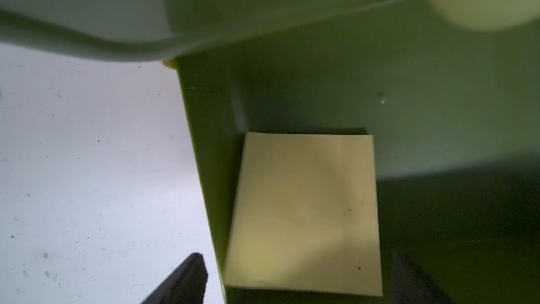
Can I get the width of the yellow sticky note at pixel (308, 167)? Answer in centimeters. To grasp the yellow sticky note at pixel (308, 167), the gripper must open about 7.7cm.
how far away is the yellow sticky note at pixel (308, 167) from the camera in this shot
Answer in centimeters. The range from the camera to the yellow sticky note at pixel (308, 167) is 13.1cm.
